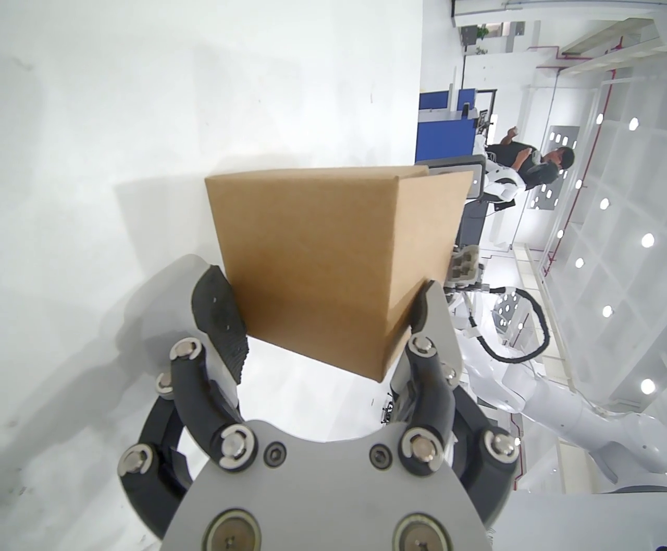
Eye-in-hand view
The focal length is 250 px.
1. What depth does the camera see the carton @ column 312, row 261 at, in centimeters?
9.4 centimeters
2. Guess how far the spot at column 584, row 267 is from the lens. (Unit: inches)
196.7 inches
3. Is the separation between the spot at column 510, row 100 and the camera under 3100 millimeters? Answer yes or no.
no
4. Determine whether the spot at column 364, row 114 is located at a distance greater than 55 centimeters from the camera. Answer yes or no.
no
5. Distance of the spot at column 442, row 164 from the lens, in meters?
0.232 meters
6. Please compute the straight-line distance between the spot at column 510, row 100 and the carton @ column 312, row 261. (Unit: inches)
289.2 inches
